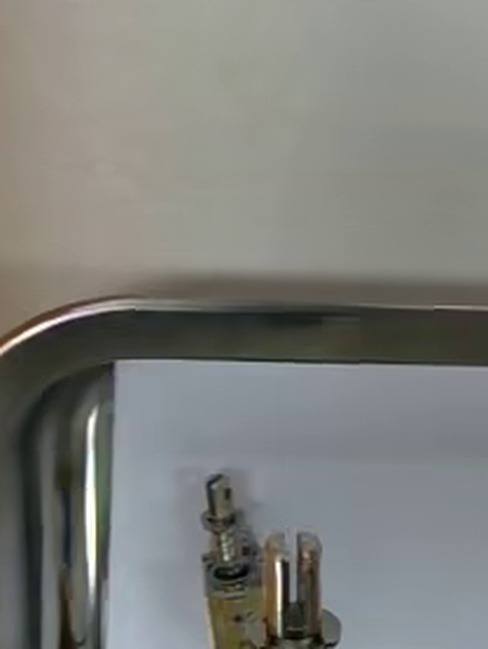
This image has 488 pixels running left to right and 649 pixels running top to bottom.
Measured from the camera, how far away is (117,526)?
0.685 ft

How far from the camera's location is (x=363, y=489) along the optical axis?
21.1cm

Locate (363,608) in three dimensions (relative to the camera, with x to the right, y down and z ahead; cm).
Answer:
(2.9, 6.8, 22.3)

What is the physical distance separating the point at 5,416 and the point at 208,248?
5.3cm

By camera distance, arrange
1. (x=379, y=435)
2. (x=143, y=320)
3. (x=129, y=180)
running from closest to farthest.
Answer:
(x=143, y=320) < (x=129, y=180) < (x=379, y=435)

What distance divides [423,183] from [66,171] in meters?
0.073

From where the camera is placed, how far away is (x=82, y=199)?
18.5 cm

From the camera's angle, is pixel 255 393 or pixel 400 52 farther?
pixel 255 393

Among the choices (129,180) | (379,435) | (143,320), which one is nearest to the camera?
(143,320)

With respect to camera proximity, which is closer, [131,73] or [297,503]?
[131,73]

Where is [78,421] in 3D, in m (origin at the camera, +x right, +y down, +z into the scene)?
(-0.034, 0.020, 0.192)

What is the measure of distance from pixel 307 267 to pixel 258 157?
1.01 inches

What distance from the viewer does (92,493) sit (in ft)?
0.661

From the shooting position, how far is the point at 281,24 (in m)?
0.175

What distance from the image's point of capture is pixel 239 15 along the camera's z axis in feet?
0.570

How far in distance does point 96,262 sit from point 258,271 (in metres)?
0.033

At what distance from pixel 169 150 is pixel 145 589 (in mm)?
101

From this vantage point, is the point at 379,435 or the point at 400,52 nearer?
the point at 400,52

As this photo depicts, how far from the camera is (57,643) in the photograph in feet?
0.681

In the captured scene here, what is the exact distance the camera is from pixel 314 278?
0.637ft

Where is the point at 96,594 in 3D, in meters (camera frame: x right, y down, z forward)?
(-0.033, 0.061, 0.212)

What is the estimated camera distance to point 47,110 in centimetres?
17.8
